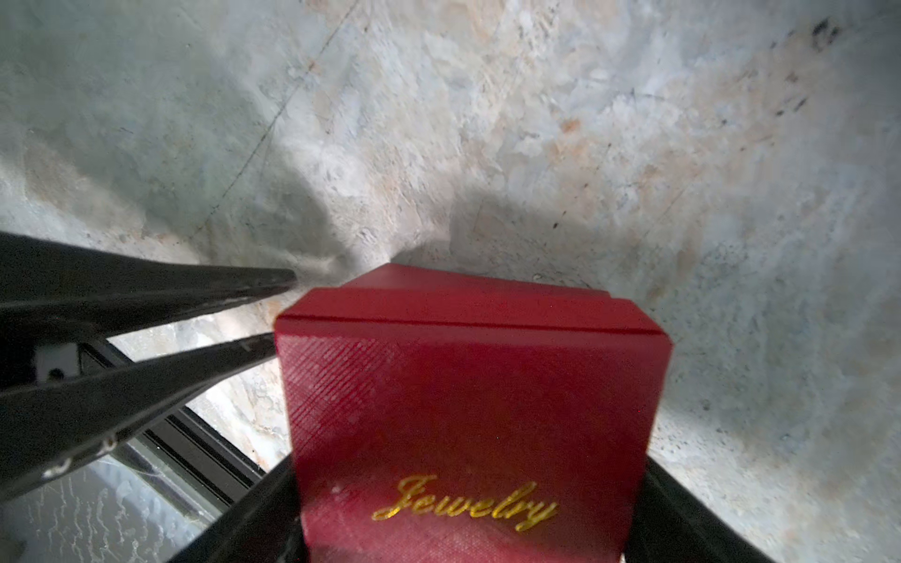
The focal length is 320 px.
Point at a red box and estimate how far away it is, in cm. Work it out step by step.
Location: (472, 405)
Edge pixels: (287, 413), (655, 413)
Span in the image = 655 - 287 = 368 px
Real span ≈ 8.4 cm
Distance = focal length * real span / span in the image = 320 * 8.4 / 368 = 7.3 cm
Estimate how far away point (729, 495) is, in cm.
10.9
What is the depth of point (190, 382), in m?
0.10
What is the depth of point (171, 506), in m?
0.22
